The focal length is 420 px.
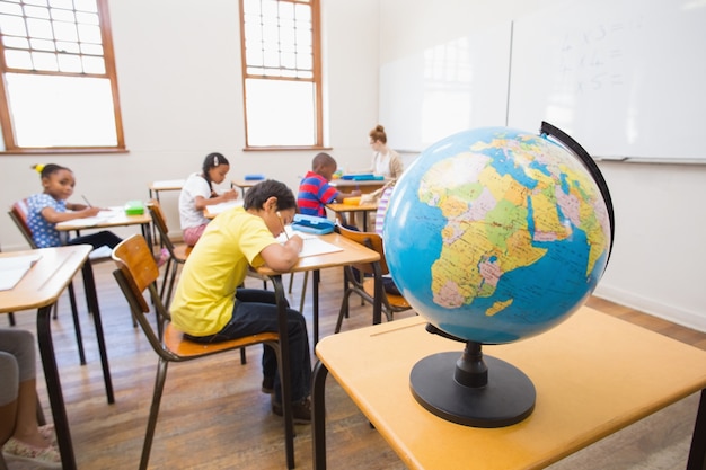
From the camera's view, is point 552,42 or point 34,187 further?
point 34,187

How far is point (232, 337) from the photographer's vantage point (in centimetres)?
153

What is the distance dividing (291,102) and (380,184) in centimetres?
236

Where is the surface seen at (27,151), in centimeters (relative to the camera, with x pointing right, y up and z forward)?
(-338, 87, 433)

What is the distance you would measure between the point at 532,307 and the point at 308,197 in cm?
247

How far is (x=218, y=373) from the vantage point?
2.13 m

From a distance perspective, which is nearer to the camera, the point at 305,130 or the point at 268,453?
the point at 268,453

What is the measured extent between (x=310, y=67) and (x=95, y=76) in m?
2.62

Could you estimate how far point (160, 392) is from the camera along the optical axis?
1.36 metres

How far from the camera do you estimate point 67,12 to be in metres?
4.43

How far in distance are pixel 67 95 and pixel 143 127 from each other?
2.71 feet

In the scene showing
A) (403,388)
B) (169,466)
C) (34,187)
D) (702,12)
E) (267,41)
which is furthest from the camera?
(267,41)

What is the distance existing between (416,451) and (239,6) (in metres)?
5.68

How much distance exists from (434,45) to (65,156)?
4.27m

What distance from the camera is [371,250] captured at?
177cm

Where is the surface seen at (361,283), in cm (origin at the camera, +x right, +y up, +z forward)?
(4, -25, 217)

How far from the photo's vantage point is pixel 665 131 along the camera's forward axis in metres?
2.60

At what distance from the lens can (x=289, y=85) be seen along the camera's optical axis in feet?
18.7

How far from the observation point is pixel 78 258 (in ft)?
5.51

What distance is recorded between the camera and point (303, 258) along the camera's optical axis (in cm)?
163

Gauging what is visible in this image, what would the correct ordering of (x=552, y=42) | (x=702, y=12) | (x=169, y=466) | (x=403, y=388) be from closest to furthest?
(x=403, y=388), (x=169, y=466), (x=702, y=12), (x=552, y=42)

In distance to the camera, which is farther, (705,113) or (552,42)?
(552,42)

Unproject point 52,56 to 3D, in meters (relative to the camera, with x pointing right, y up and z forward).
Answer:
(-3.22, 1.91, 4.47)
